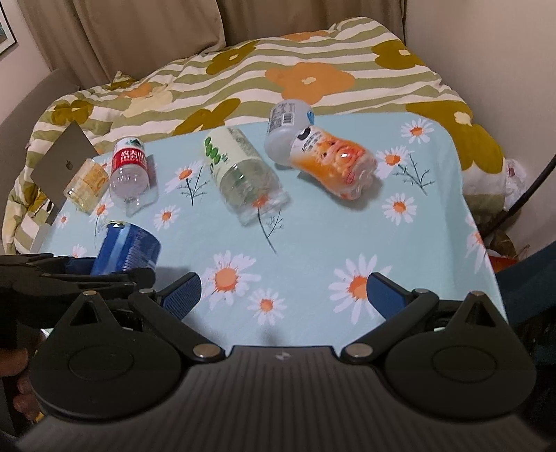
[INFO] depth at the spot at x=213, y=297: 0.247m
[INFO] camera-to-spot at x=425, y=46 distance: 0.858m
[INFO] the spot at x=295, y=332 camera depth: 0.214m
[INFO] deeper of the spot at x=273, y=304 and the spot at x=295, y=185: The spot at x=295, y=185
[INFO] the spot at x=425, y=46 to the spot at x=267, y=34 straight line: 0.838m
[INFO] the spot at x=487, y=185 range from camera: 0.374m
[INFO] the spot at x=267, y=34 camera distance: 1.187m
